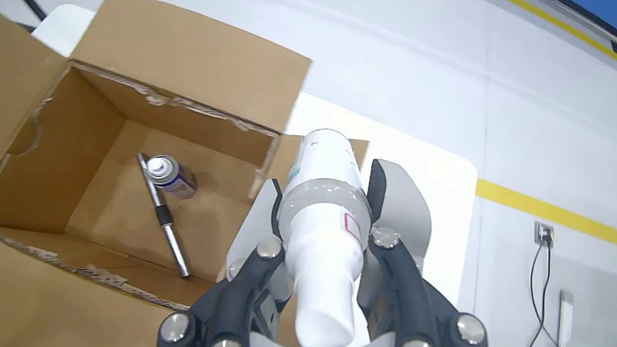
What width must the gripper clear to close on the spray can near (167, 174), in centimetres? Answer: 4.2 centimetres
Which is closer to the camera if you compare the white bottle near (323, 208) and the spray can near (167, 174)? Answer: the white bottle
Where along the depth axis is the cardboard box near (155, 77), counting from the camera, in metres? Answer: 0.331 metres
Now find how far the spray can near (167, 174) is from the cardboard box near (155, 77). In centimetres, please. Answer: 13.0 centimetres
